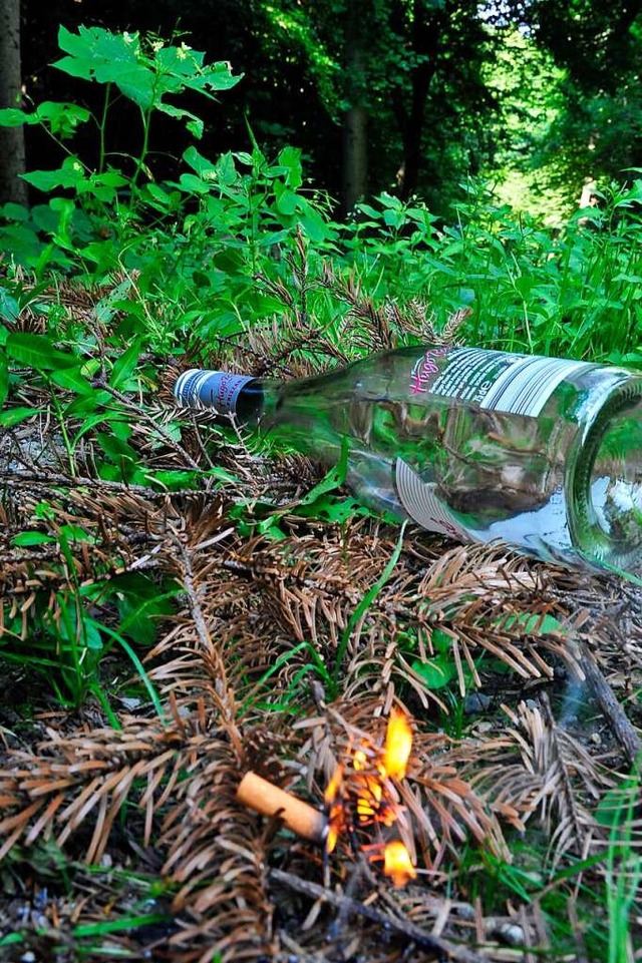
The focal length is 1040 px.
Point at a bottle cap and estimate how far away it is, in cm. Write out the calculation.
Position in the image: (210, 390)
Endpoints: (174, 389), (253, 380)
Apparent span = √((253 − 174)² + (389 − 380)²) = 80 px
Actual span ≈ 5.6 cm
Distance = focal length × actual span ÷ apparent span = 1040 × 5.6 ÷ 80 = 72.8 cm
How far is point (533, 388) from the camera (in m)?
0.633
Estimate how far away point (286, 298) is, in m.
0.891
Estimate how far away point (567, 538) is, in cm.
61.5
